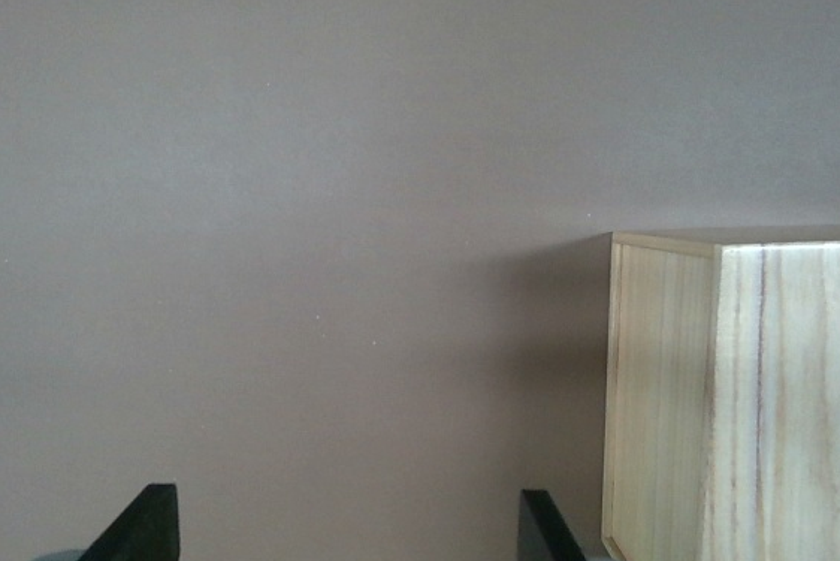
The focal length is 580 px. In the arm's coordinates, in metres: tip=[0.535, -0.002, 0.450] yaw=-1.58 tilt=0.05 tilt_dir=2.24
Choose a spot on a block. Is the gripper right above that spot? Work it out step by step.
Block: pixel (731, 458)
Spot straight below the gripper: (393, 311)
Gap right in the picture ≈ 0.245 m
Gap up in the picture ≈ -0.083 m
Picture right, in the arm's axes = (cos(yaw), sin(yaw)) = (cos(-1.58), sin(-1.58)) = (-0.009, -1.000)
Picture up, in the arm's axes = (-sin(yaw), cos(yaw)) = (1.000, -0.009)
Move = gap right × picture right + gap up × picture up = 0.245 × (-0.009, -1.000) + (-0.083) × (1.000, -0.009) = (-0.085, -0.244) m
Target = tip + move = (0.535, -0.002) + (-0.085, -0.244) = (0.450, -0.246) m
Length of the move = √((-0.085)² + (-0.244)²) = 0.258 m
Lined up (within 0.02 m)? 0.258 ≥ 0.02, so no
